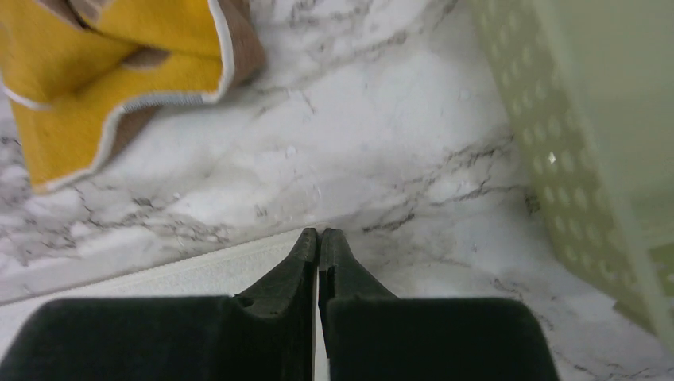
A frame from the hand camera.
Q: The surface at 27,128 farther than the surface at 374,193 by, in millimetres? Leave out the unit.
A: 31
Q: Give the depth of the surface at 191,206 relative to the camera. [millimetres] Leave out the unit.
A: 216
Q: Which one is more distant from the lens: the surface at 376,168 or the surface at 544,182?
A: surface at 376,168
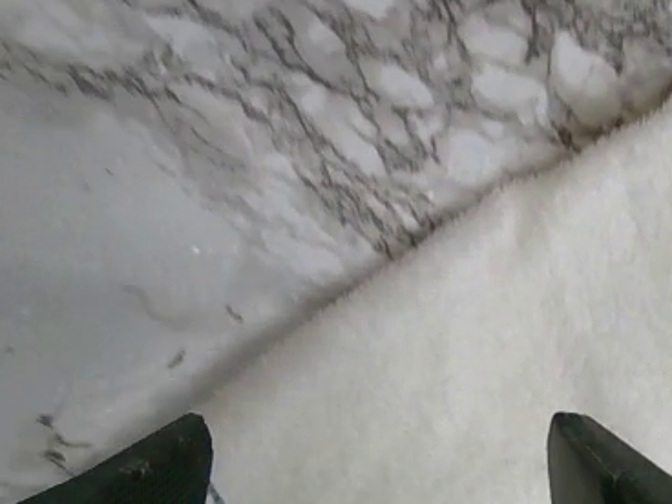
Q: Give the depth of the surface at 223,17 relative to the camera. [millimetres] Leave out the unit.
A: 209
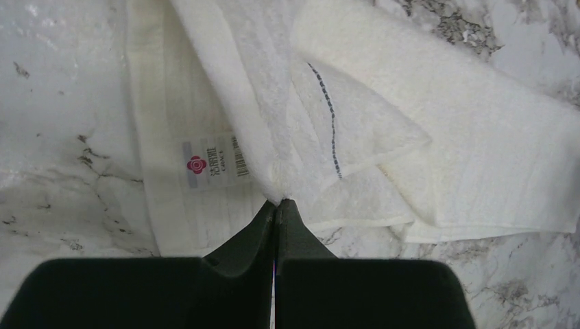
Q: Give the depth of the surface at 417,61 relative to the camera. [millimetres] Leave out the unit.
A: 215
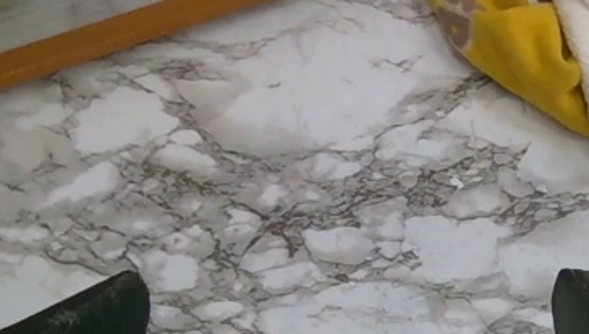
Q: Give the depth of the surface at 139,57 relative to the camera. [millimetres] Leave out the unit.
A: 444
